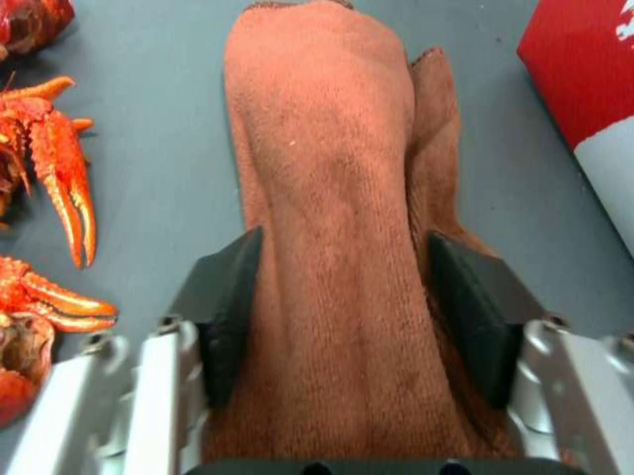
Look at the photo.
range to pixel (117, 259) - 13.1 centimeters
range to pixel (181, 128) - 16.7 centimeters
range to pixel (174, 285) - 12.7 centimeters
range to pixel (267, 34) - 15.7 centimeters
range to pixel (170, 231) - 13.8 centimeters
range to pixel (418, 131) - 14.6 centimeters
